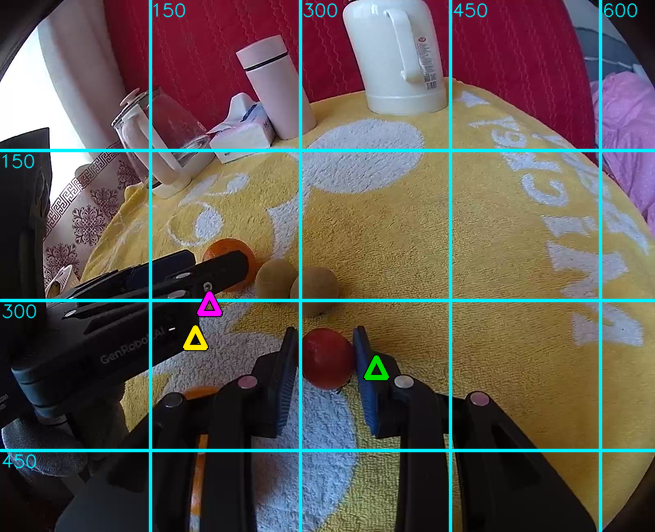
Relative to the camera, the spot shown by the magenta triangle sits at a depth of 17.9 cm.
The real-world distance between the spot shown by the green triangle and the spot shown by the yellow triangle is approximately 6.7 cm.
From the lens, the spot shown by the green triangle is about 8.6 cm away.
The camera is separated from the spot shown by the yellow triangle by 8.0 cm.
